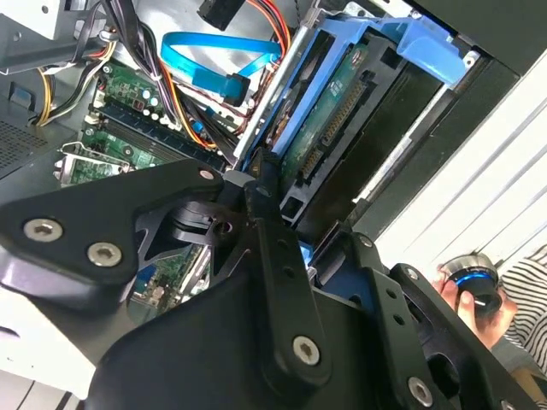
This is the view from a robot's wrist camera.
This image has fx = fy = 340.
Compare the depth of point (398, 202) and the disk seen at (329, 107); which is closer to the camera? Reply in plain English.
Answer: The disk seen at (329, 107) is the nearer one.
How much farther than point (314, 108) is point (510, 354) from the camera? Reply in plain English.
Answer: 1.620 m more distance.
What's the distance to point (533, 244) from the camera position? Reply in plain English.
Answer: Roughly 0.421 m from the viewpoint.
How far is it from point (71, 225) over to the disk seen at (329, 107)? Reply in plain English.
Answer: My estimate is 0.095 m.
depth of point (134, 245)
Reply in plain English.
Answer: Depth: 0.072 m.
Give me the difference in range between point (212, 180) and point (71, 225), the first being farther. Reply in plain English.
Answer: Point (212, 180) sits 0.043 m further back.
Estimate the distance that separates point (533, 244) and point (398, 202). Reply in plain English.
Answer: About 0.338 m apart.
